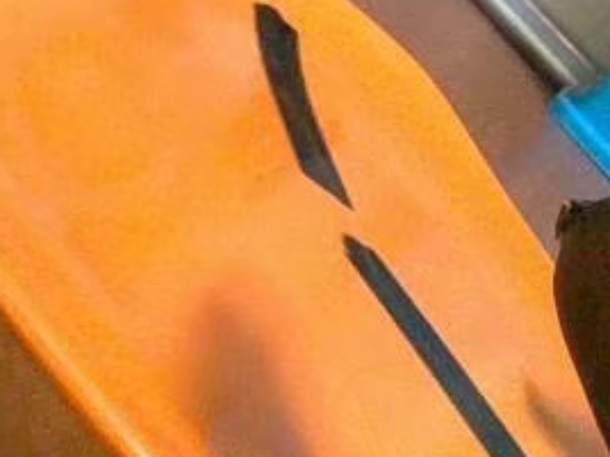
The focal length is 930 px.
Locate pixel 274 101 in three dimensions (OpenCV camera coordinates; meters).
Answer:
(-0.007, -0.026, 0.187)

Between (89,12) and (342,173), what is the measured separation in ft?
0.23

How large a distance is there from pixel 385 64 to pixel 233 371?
0.17 m

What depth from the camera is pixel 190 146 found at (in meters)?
0.14

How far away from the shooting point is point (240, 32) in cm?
19.5

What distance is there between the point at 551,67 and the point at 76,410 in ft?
2.07

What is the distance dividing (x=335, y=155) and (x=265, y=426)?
9.5 centimetres

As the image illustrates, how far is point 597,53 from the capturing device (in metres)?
0.73

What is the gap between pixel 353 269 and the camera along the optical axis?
164mm

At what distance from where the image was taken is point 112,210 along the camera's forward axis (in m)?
0.11

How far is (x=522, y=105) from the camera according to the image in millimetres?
547

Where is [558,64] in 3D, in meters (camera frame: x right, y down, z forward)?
(0.177, -0.116, 0.666)

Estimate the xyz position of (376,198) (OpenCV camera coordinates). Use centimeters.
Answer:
(1.4, -0.6, 19.8)

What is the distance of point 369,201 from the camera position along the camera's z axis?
0.638ft

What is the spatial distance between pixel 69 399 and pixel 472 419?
0.313ft

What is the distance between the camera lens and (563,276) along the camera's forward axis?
0.10m

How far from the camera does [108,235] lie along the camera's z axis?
109 millimetres
